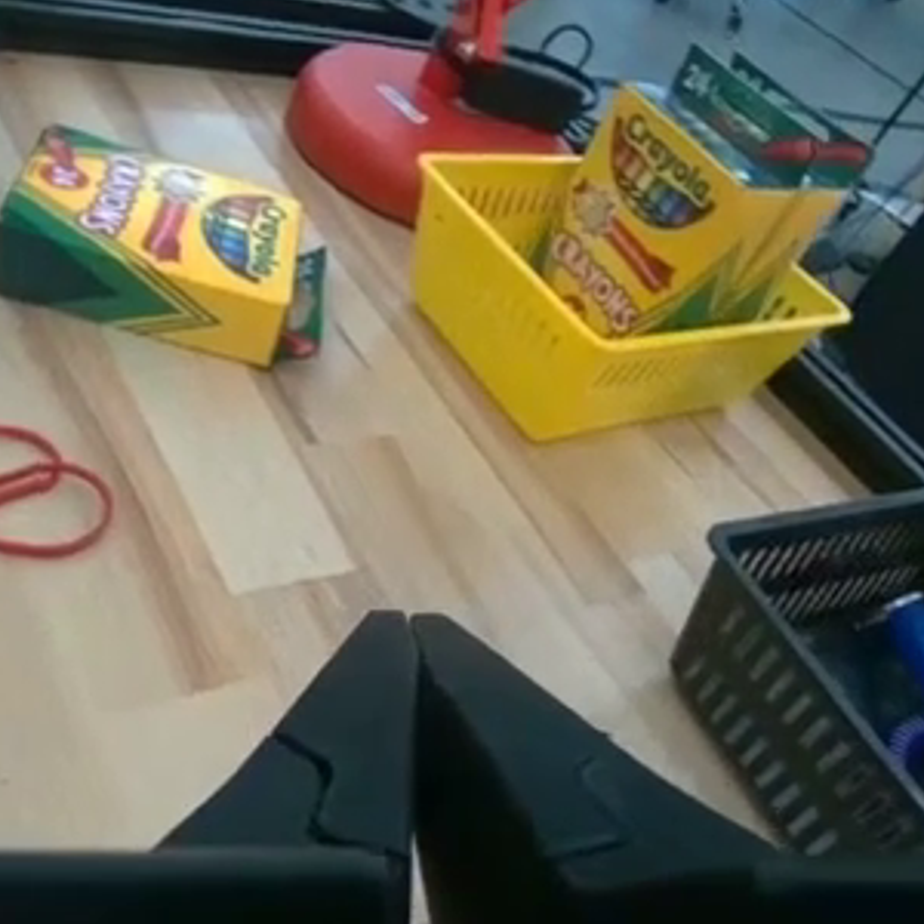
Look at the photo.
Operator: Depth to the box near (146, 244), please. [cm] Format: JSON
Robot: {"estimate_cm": 32.7}
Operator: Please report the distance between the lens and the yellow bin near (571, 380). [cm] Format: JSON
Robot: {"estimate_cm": 33.8}
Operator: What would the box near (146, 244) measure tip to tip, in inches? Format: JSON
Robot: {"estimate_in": 4.5}
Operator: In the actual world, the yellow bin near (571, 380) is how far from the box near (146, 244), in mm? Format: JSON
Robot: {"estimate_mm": 149}
